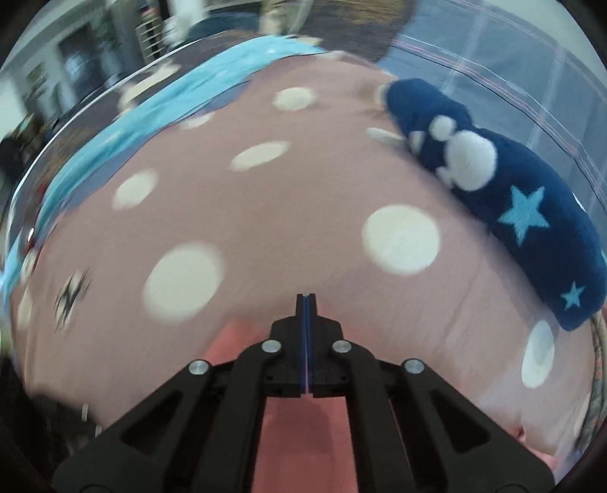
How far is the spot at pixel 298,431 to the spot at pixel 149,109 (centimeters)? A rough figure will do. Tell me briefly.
Just about 54 cm.
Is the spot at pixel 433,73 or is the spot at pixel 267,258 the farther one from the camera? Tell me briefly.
The spot at pixel 433,73 is more distant.
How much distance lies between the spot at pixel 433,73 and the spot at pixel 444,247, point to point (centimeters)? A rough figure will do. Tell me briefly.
Somewhere around 69 cm.
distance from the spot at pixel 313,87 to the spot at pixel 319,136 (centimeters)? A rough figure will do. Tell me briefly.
roughly 19 cm
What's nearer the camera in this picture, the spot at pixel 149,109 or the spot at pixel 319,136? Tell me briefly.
It looks like the spot at pixel 319,136 is nearer.
